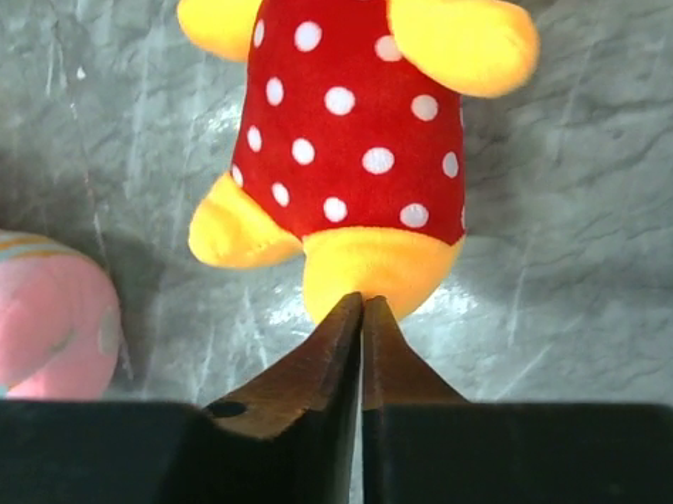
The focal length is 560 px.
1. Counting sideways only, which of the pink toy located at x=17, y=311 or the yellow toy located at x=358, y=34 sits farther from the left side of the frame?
The yellow toy.
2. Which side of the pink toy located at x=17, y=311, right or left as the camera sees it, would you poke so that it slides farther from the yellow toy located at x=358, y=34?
Right.
